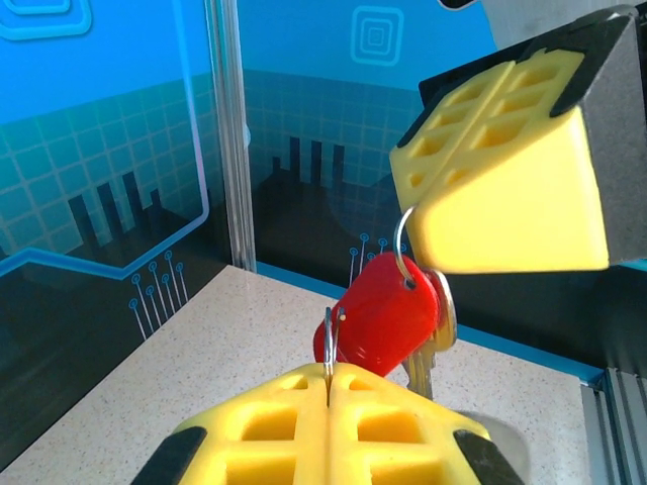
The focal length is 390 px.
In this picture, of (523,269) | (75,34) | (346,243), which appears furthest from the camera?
(346,243)

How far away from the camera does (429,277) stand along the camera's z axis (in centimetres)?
8.6

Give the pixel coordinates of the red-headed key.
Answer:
[389,308]

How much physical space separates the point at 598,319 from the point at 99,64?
829mm

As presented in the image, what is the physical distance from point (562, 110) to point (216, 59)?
68.1 centimetres

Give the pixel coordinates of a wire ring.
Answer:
(404, 254)

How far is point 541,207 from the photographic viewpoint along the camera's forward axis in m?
0.079

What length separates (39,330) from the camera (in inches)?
19.84

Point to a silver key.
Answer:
[430, 367]

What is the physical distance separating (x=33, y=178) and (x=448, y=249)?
1.715 feet

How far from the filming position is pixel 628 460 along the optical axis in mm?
543

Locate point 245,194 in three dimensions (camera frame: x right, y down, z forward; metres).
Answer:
(-0.160, -0.097, 0.804)

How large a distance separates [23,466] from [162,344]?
0.775ft

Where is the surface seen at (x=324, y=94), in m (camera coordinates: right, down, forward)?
(0.001, -0.242, 0.643)

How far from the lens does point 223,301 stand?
0.778 metres

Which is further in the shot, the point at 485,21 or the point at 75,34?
the point at 485,21

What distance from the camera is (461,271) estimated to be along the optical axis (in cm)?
8.5

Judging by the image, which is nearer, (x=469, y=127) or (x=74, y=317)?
(x=469, y=127)

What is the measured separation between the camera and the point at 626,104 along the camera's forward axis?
0.086m

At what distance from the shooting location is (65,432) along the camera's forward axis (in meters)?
0.545
